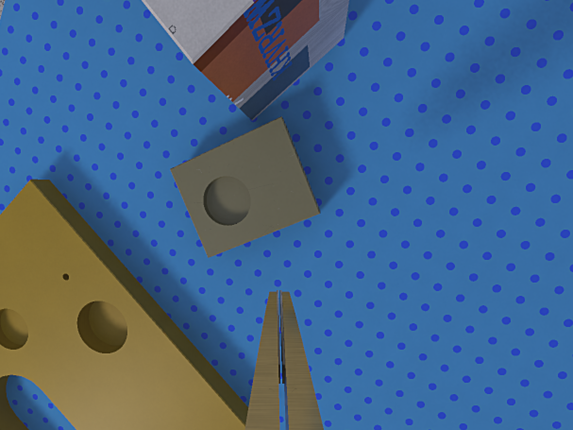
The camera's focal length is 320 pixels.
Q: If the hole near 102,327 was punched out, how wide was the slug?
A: about 3.3 centimeters
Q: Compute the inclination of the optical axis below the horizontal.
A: about 82°
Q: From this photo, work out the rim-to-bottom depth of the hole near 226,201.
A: about 0.5 centimeters
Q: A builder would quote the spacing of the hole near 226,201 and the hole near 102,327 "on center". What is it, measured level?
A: about 11.0 centimeters
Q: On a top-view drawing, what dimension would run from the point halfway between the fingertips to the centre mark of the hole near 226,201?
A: about 4.9 centimeters
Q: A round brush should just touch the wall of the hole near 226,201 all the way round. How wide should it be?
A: about 2.6 centimeters
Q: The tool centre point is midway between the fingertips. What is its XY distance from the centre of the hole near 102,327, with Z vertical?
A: about 12.0 centimeters
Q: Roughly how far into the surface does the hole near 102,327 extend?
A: about 1.0 centimeters
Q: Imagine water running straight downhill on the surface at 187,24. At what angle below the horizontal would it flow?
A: about 0°
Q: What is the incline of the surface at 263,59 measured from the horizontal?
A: about 90°
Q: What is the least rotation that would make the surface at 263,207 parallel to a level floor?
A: about 0°
